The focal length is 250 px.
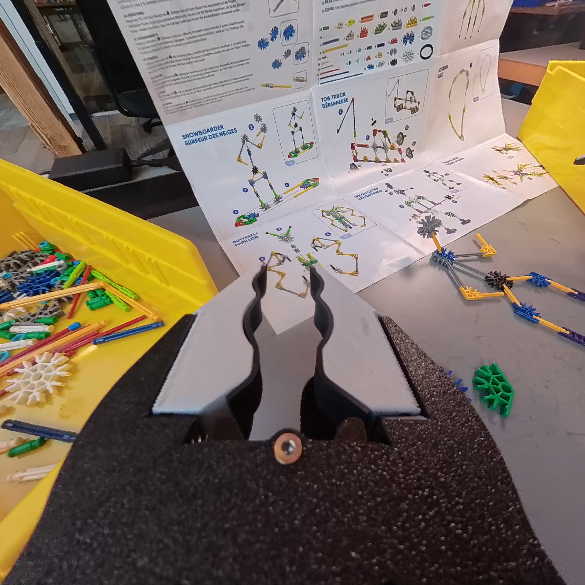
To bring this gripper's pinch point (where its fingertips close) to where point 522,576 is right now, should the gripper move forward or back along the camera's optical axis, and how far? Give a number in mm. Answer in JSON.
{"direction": "back", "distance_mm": 115}

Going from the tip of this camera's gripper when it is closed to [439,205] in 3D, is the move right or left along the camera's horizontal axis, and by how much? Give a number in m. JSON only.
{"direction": "right", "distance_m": 0.198}

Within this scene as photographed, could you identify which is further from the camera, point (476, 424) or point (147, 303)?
point (147, 303)

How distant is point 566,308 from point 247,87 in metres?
0.394

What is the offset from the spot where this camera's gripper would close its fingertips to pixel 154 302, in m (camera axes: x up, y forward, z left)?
(-0.023, 0.072, 0.127)

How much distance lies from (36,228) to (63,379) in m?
0.193

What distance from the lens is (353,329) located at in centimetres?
8.9

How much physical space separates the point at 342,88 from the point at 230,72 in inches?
5.88

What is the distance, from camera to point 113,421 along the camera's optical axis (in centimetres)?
6.0

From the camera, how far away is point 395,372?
0.241 feet

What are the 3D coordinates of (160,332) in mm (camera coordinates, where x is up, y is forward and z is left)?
(-35, 214, 115)

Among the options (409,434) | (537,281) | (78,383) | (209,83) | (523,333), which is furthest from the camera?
(209,83)

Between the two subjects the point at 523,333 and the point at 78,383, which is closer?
the point at 78,383

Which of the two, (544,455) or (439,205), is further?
(439,205)

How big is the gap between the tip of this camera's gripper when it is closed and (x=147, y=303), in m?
0.162

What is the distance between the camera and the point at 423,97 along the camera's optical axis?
363mm

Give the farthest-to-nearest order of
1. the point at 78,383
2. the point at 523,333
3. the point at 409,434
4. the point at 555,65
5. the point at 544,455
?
1. the point at 555,65
2. the point at 523,333
3. the point at 78,383
4. the point at 544,455
5. the point at 409,434

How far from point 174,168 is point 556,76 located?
60.9 cm

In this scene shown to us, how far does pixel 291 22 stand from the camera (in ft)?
0.838

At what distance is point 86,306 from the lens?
0.232 metres

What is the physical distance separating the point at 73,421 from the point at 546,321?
37.7 centimetres

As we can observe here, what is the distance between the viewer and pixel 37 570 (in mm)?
40

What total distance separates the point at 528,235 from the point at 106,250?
0.442 m

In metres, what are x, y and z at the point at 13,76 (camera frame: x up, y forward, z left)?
(1.324, 1.503, 1.710)

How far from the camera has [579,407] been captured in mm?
172

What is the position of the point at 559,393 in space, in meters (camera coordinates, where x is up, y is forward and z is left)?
(-0.073, 0.179, -0.195)

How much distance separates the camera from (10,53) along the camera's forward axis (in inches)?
56.97
